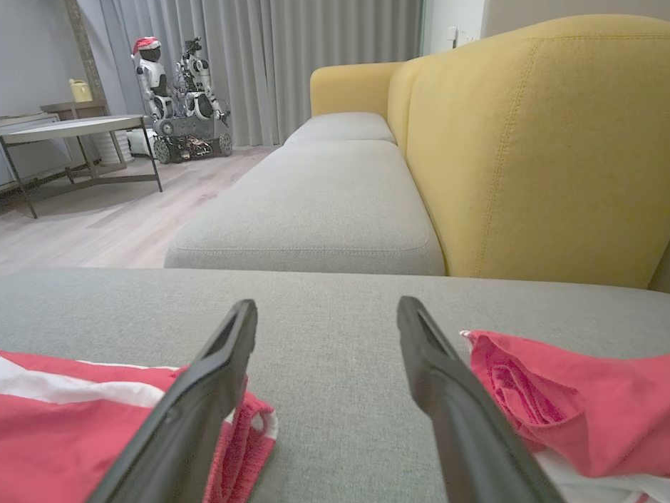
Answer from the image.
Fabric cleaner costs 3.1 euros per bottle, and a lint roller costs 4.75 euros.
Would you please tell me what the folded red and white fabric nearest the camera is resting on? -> The grey sofa seat
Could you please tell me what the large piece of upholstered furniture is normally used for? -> Sitting or lounging on
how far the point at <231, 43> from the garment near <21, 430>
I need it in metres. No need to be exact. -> 3.9 m.
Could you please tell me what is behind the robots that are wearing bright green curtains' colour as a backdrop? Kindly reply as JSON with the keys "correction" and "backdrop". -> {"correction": "The curtains are grey, not bright green", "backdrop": "grey curtains"}
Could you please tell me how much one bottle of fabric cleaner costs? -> One bottle of fabric cleaner costs 3.1 euros.
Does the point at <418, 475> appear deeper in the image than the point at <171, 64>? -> No.
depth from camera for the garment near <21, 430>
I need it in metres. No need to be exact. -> 0.2 m.
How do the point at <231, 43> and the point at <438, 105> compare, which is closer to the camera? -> The point at <438, 105>.
